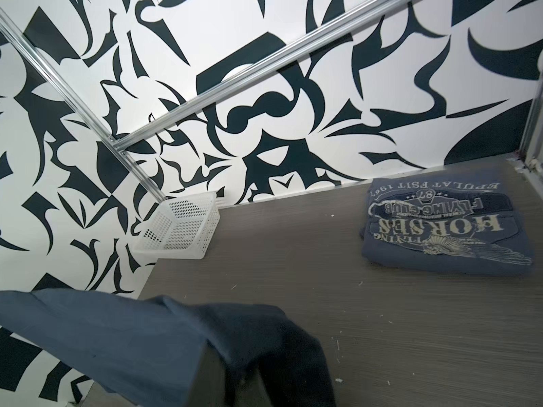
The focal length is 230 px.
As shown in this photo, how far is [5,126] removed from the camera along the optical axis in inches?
21.52

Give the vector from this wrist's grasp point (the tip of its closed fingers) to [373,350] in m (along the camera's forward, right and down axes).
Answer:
(0.369, 0.203, 0.211)

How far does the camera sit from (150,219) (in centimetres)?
92.5

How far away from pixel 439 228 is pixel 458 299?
0.134 metres

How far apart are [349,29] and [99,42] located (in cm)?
64.8

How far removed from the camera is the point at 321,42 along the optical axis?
510 millimetres

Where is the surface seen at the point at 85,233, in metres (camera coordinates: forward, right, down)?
(0.717, -0.654, 0.098)

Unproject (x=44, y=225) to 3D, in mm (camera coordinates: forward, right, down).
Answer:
(614, -699, 63)

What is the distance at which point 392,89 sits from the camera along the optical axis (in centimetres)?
57.8

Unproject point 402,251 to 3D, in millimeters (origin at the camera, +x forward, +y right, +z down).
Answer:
(536, 277, 97)

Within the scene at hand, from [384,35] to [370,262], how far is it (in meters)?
0.462

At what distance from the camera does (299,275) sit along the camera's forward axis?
2.033 feet

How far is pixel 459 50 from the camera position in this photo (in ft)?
1.681

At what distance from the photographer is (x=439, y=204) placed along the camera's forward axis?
56.6cm

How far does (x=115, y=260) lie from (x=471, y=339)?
1006mm

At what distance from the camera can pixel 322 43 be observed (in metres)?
0.512

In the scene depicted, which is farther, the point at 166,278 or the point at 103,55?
the point at 166,278

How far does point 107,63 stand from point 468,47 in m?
0.885

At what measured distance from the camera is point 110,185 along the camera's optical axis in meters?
0.813

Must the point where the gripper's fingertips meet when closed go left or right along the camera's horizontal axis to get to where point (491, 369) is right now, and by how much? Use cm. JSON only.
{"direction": "right", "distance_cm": 34.7}

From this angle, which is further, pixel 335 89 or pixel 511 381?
pixel 335 89

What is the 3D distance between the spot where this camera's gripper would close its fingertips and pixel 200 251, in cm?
72.9

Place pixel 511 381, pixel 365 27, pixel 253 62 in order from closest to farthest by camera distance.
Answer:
pixel 511 381
pixel 365 27
pixel 253 62

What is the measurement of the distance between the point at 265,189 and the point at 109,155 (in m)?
0.625

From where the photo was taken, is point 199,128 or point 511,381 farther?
point 199,128

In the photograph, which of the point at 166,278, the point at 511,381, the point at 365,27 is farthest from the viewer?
the point at 166,278

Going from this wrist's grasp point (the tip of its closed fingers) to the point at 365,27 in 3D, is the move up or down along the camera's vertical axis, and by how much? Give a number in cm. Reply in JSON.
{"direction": "up", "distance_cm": 39.0}
